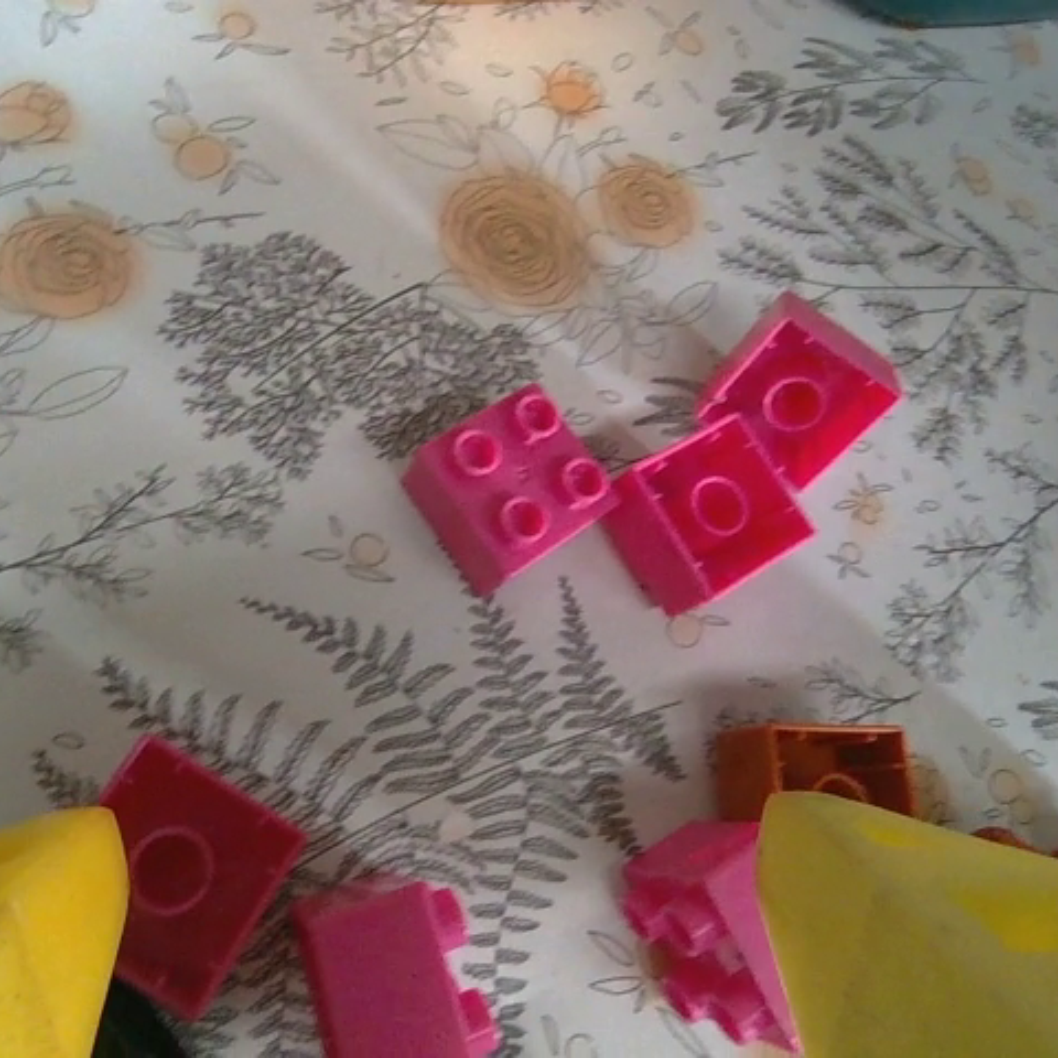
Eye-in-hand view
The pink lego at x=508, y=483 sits 6.8 inches from the camera.
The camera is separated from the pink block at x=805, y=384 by 7.6 inches.
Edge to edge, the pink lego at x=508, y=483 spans 1.4 inches.
